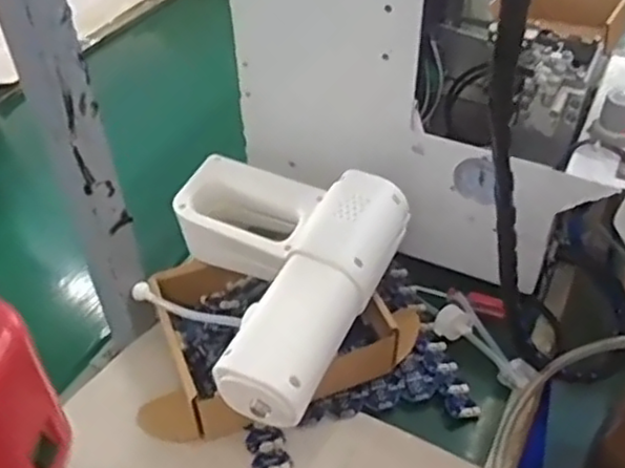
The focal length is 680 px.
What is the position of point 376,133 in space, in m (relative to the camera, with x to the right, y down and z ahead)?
(0.055, -0.086, 0.583)

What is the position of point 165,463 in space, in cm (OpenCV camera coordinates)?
(-10.8, 16.9, 50.6)

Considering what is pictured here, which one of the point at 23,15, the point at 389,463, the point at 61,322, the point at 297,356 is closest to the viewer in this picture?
the point at 23,15

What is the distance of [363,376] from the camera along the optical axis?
1.732 feet

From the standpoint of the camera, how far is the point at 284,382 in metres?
0.433

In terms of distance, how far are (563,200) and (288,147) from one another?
0.254 m

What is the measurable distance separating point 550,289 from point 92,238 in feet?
1.305

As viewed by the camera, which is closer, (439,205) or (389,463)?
(389,463)

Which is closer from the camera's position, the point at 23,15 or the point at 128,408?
the point at 23,15

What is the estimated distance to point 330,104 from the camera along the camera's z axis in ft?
1.936

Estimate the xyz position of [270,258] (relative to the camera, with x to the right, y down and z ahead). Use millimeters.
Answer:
(-32, 19, 530)

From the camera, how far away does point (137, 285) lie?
560mm

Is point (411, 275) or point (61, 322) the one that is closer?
point (411, 275)

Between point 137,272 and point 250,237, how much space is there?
3.99 inches

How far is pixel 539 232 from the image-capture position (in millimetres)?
567

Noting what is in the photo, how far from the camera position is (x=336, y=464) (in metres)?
0.502

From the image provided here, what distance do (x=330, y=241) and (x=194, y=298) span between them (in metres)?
0.154

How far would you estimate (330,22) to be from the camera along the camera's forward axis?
21.07 inches

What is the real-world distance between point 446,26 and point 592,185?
0.647ft

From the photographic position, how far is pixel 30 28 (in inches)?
16.04

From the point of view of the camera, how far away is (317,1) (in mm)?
526

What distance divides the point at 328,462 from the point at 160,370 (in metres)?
0.156

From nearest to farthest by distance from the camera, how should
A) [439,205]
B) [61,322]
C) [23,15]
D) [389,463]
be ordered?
[23,15] → [389,463] → [439,205] → [61,322]
